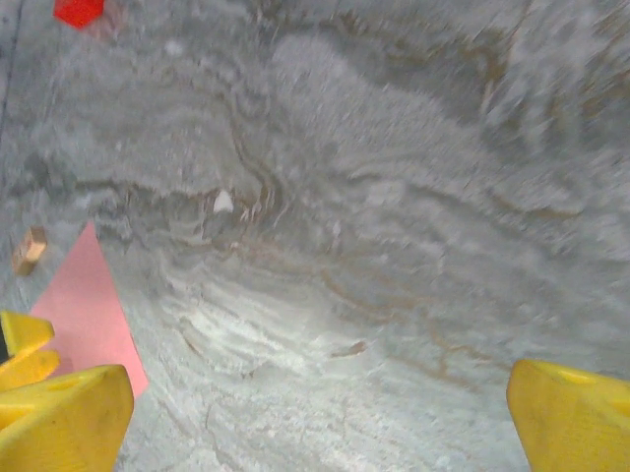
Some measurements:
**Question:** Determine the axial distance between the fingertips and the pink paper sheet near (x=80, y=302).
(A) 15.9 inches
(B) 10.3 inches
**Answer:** B

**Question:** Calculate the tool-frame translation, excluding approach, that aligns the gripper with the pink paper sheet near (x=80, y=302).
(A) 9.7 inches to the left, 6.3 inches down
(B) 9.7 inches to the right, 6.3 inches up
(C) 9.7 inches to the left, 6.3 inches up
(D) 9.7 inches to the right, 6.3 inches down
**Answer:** A

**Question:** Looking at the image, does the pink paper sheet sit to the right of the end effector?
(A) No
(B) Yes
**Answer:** A

